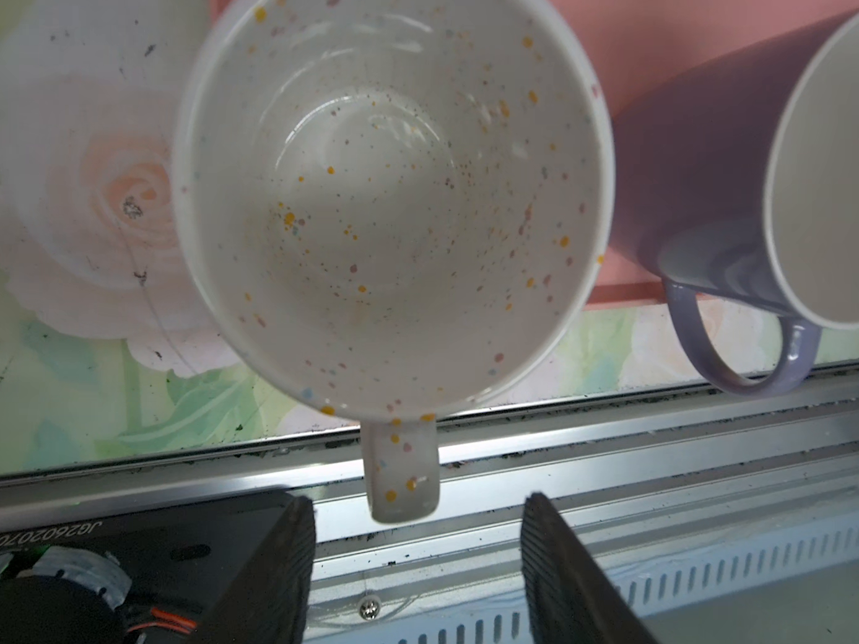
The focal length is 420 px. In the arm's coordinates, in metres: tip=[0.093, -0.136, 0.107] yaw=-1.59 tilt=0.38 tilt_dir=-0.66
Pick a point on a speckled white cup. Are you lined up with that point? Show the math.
Speckled white cup: at (392, 160)
Where the gripper would land: (410, 505)
Gap right in the image ≈ 0.009 m, after correcting for the viewing angle (in raw pixels, the point is left of the landing spot)
Gap up in the image ≈ 0.083 m
Image right, in the arm's axes = (cos(yaw), sin(yaw)) = (cos(-1.59), sin(-1.59)) = (-0.019, -1.000)
Image up, in the arm's axes = (-sin(yaw), cos(yaw)) = (1.000, -0.019)
Move = gap right · image right + gap up · image up = 0.009 · (-0.019, -1.000) + 0.083 · (1.000, -0.019) = (0.083, -0.011) m
New position = tip + move = (0.093, -0.136) + (0.083, -0.011) = (0.176, -0.147) m
Distance to move = √(0.083² + (-0.011)²) = 0.084 m
Lined up (within 0.02 m)? 0.084 ≥ 0.02, so no
